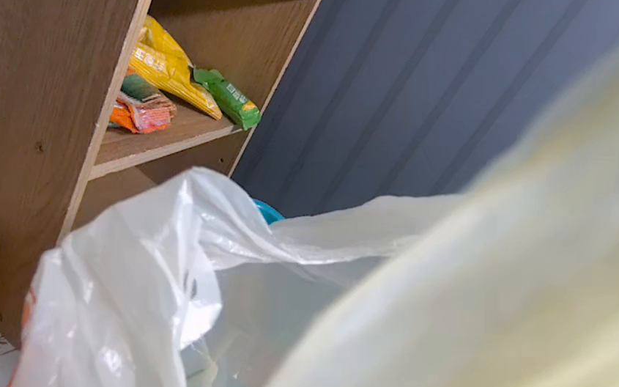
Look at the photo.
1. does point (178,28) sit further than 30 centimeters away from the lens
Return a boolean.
true
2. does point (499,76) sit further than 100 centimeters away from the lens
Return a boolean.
false
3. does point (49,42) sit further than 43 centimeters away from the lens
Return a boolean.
false
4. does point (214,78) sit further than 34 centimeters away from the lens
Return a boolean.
true
